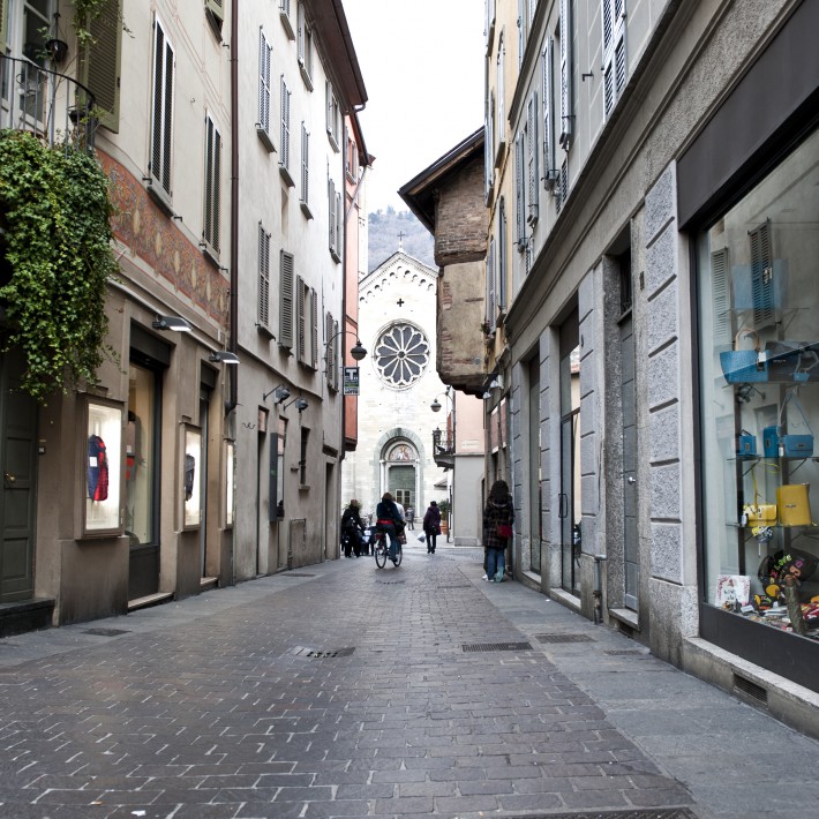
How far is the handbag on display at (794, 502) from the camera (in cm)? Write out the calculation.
Opposite edges: (794, 484), (794, 527)
Actual size ≈ 24.6 cm
Apparent size = 527 - 484 = 43 px
Focal length ≈ 1020 px
Depth = focal length * actual size / apparent size = 1020 * 24.6 / 43 = 583.5 cm
